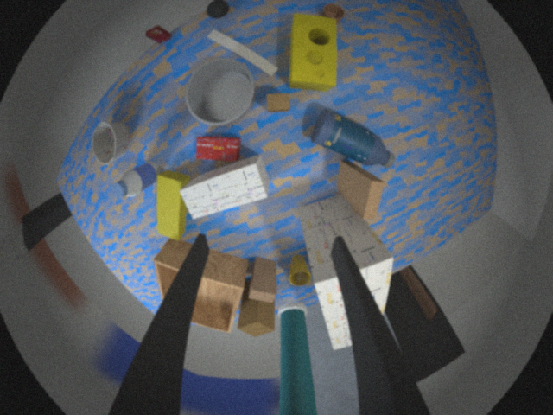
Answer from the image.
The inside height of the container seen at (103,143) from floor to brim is 44 mm.
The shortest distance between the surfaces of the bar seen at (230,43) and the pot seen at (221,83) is 22 mm.
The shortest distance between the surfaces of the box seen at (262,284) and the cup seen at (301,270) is 25 mm.
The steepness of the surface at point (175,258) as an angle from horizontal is 90°.
